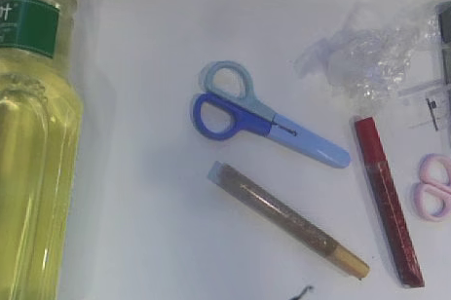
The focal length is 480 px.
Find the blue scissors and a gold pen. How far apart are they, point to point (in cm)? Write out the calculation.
Blue scissors: at (249, 114), depth: about 32.4 cm
Gold pen: at (237, 184), depth: about 31.3 cm
Gap across the image: about 4.9 cm
Depth gap = 32.4 - 31.3 = 1.1 cm
Distance = sqrt(gap across the image^2 + depth gap^2) = sqrt(4.9^2 + 1.1^2) = 5.0 cm
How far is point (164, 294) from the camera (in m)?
0.304
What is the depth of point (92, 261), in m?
0.291
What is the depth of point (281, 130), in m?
0.330
